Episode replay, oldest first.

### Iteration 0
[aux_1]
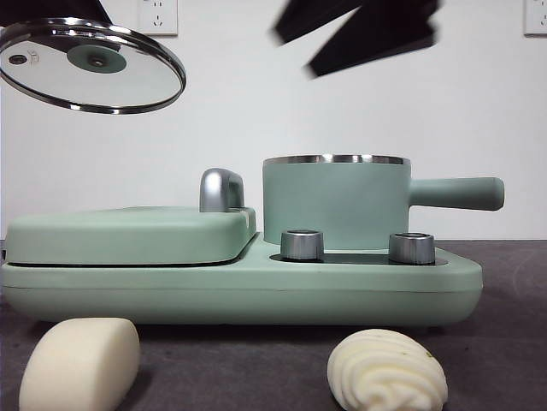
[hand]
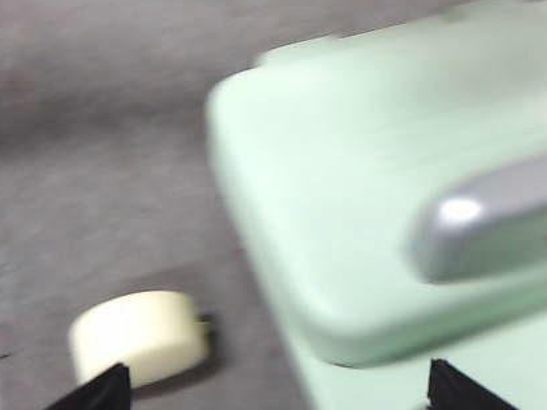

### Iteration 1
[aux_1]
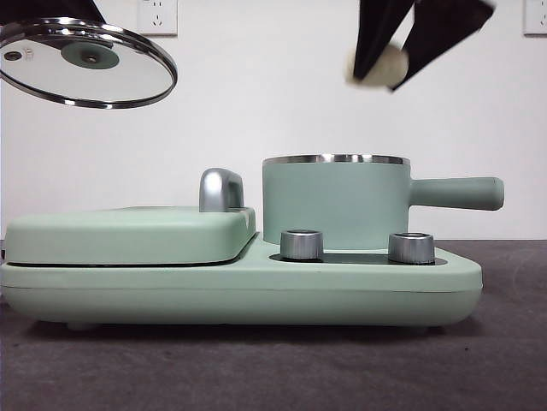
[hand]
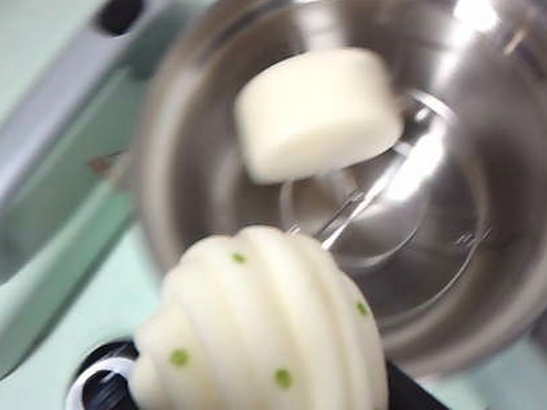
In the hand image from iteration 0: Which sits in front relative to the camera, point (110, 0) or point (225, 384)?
Should be point (225, 384).
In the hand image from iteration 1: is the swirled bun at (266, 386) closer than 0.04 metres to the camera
no
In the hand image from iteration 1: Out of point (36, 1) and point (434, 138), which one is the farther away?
Point (36, 1), I'd say.
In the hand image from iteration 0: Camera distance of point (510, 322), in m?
That's 0.268 metres.
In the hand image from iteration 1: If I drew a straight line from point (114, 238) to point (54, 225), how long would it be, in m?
Straight line: 0.035 metres.
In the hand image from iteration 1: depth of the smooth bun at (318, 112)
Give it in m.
0.221 metres or so.
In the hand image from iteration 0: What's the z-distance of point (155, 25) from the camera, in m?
Looks like 0.484 metres.
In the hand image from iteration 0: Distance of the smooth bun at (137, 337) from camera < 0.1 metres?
no
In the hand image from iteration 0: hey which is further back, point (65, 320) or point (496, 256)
Point (65, 320) is the farther one.
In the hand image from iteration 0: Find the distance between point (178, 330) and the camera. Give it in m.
Somewhere near 0.291 metres.
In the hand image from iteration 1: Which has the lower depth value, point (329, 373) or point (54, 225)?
Looks like point (329, 373).
